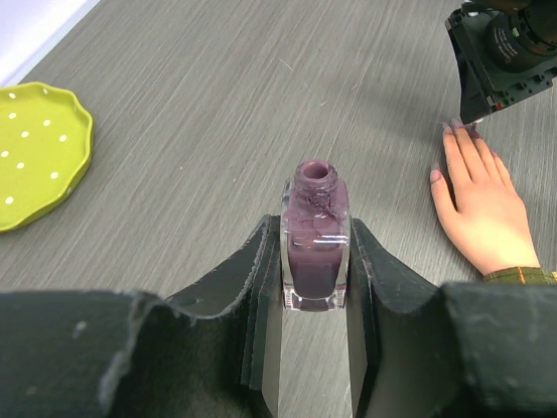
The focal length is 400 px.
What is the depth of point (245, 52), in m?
0.526
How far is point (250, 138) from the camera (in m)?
0.460
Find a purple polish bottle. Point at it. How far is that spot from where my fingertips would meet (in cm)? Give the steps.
Where the fingertips would meet: pixel (314, 226), depth ≈ 14.9 cm
Purple polish bottle: pixel (316, 222), depth ≈ 11.0 cm
Ahead = object depth - fingertip depth = 11.0 - 14.9 = -3.9 cm
Right of the fingertips ≈ 0.2 cm
Down from the fingertips ≈ -0.6 cm
Straight-line distance = √(ahead² + right² + down²) = √((-3.9)² + 0.2² + (-0.6)²) = 4.0 cm
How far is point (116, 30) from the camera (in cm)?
54.9
